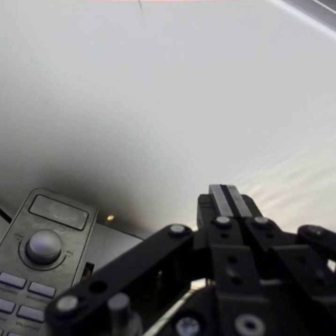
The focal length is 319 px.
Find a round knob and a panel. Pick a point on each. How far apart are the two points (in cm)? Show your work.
Round knob: at (44, 247), depth ≈ 30.2 cm
Panel: at (6, 261), depth ≈ 29.0 cm
Offset across the image ≈ 3.2 cm
Depth offset = 30.2 - 29.0 = 1.2 cm
Total distance = √(offset across the image² + depth offset²) = √(3.2² + 1.2²) = 3.4 cm
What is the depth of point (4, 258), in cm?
29.1
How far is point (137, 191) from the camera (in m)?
0.375
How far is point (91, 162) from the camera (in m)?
0.353
